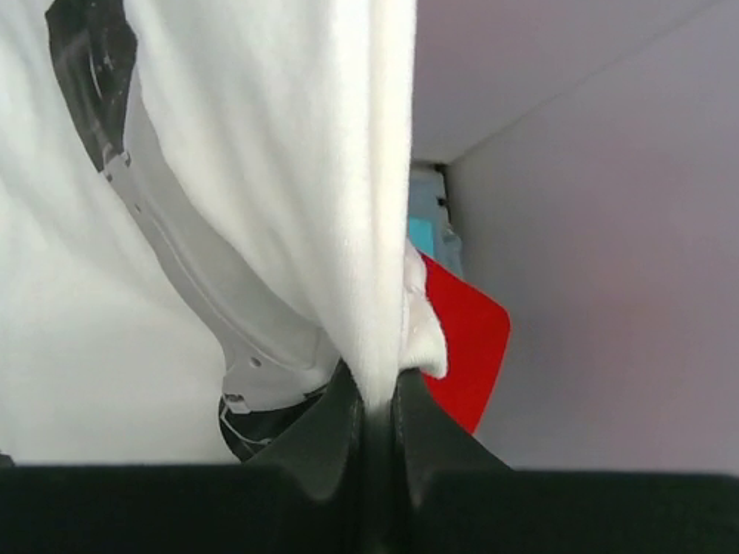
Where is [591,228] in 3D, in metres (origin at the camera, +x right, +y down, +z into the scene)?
(0.136, -0.030, 0.351)

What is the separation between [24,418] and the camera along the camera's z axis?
0.226 meters

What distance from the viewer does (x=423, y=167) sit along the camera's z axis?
46.4 cm

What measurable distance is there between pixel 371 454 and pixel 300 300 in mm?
67

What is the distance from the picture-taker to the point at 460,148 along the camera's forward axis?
1.455 feet

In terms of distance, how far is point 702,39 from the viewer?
0.942 ft

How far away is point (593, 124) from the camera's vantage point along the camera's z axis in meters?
0.348

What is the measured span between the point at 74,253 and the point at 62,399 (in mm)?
58

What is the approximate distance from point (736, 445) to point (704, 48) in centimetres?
19.9

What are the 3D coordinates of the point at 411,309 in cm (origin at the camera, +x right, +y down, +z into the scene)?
(0.9, 0.7, 13.0)

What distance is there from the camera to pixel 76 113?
217mm

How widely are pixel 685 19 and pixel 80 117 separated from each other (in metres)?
0.288

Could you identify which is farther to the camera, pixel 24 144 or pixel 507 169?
pixel 507 169

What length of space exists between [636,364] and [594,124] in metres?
0.144

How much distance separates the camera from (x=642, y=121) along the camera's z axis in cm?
31.9

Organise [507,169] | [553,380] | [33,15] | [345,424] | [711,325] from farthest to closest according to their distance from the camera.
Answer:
1. [507,169]
2. [553,380]
3. [711,325]
4. [33,15]
5. [345,424]

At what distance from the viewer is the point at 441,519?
0.032 meters

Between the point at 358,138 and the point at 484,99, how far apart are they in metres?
0.273

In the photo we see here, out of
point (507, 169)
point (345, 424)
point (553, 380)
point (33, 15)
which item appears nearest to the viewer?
point (345, 424)

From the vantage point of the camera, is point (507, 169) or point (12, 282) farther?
point (507, 169)

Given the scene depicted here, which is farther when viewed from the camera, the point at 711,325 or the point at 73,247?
the point at 711,325

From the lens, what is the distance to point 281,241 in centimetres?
15.4

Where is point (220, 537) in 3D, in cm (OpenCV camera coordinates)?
(-0.8, 1.4, 3.1)
